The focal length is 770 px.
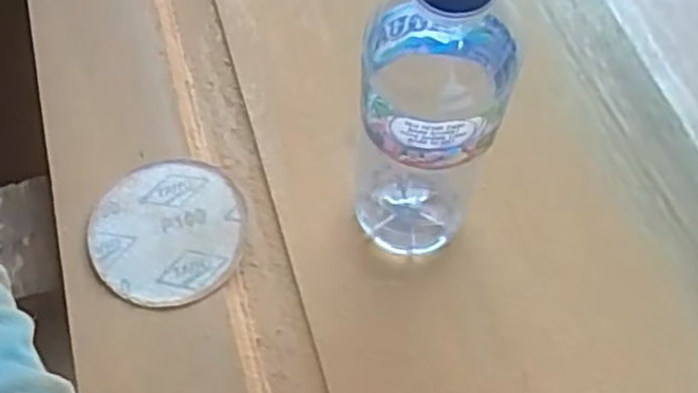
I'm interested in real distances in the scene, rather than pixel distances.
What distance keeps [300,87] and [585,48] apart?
194 mm

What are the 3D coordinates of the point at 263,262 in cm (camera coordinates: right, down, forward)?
(-5.4, 4.0, 47.1)

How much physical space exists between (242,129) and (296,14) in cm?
10.0

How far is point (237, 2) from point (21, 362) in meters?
0.338

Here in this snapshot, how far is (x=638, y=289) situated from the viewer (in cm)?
45.9

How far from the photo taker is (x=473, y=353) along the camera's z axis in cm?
44.6

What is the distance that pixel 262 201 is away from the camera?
489 mm

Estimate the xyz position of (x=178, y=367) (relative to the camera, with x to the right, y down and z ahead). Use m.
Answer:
(-0.099, 0.098, 0.439)

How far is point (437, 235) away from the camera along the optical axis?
18.58 inches

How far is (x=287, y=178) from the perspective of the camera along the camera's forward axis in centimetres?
49.3

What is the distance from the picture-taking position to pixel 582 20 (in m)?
0.553

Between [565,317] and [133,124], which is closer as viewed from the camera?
[565,317]

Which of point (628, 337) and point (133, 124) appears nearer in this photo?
point (628, 337)

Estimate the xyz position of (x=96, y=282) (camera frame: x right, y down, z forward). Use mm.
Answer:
(-152, 51, 449)

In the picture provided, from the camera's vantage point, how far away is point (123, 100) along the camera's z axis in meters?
0.509

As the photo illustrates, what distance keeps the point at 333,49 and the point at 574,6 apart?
17.4cm

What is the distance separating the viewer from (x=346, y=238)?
0.475 m

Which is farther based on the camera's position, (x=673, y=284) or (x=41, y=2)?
(x=41, y=2)

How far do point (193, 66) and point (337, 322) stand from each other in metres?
0.211

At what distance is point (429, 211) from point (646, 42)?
0.202 m

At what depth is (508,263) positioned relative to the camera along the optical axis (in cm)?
46.6
